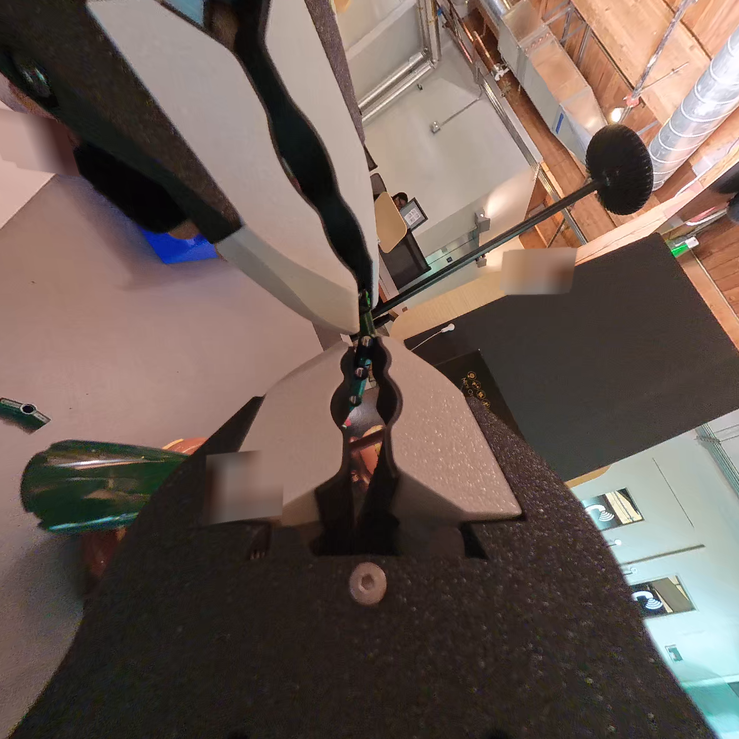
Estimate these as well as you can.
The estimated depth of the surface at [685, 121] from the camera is 1.83 meters.
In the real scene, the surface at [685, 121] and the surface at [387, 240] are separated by 1.87 meters, point to point.
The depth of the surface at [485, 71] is 4.31 meters.
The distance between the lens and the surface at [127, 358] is 0.25 meters.
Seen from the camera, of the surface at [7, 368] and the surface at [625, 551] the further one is the surface at [625, 551].
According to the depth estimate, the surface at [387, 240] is 2.07 meters from the camera.
